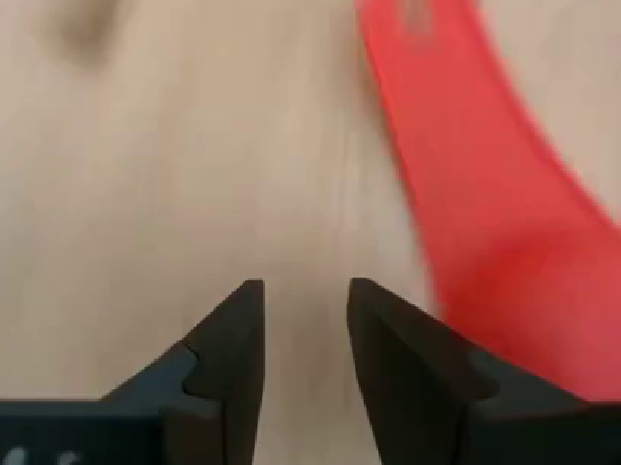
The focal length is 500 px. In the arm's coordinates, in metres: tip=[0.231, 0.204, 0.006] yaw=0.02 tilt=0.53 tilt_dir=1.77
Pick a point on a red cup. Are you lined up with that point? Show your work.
Red cup: pixel (533, 266)
Where the gripper would land: (304, 298)
Offset right in the picture ≈ 0.052 m
Offset up in the picture ≈ 0.007 m
Picture right, in the arm's axes = (cos(yaw), sin(yaw)) = (cos(0.02), sin(0.02)) = (1.000, 0.020)
Picture up, in the arm's axes = (-sin(yaw), cos(yaw)) = (-0.020, 1.000)
Move = offset right * picture right + offset up * picture up = 0.052 * (1.000, 0.020) + 0.007 * (-0.020, 1.000) = (0.052, 0.008) m
Target = tip + move = (0.231, 0.204) + (0.052, 0.008) = (0.283, 0.212) m
Distance to move = sqrt(0.052^2 + 0.008^2) = 0.053 m
Lined up (within 0.02 m)? 0.053 >= 0.02, so no
